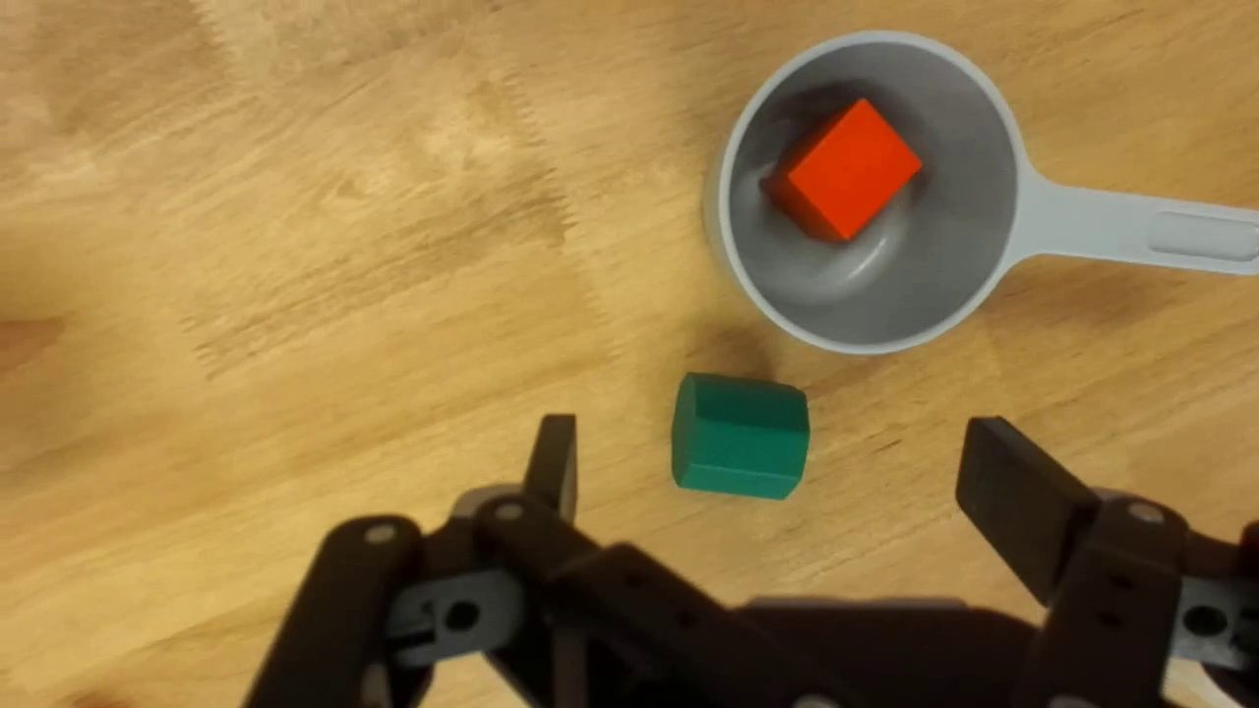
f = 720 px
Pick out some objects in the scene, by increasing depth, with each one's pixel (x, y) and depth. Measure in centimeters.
1. gray measuring cup: [978, 207], 21.5 cm
2. red cube: [836, 181], 21.5 cm
3. green hexagonal block: [742, 437], 22.7 cm

